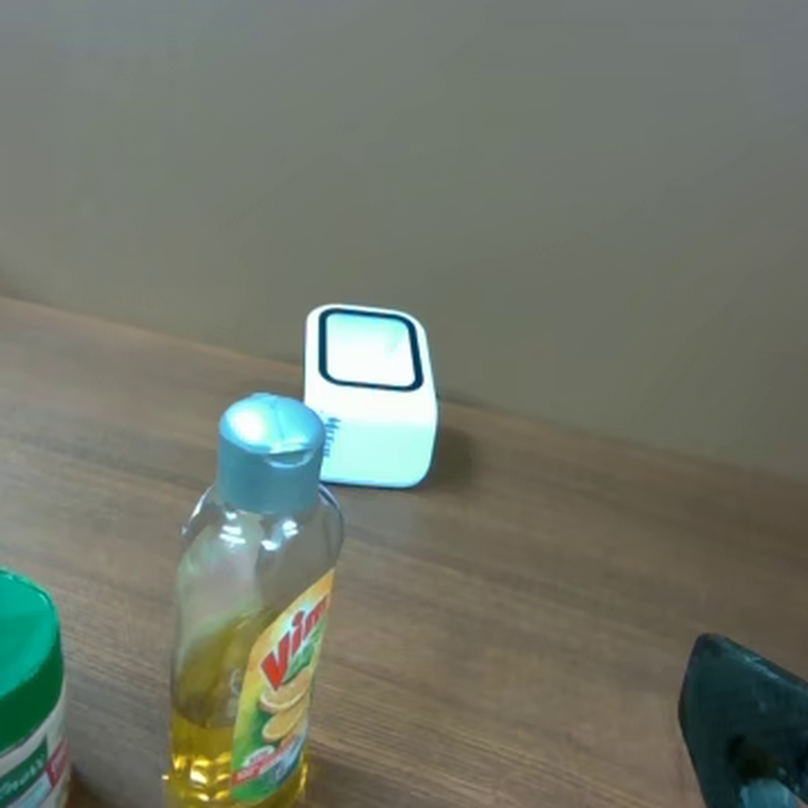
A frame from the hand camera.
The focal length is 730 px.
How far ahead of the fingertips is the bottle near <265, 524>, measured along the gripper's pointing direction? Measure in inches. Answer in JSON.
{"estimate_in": 4.1}
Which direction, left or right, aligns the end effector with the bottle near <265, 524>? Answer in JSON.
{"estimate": "left"}
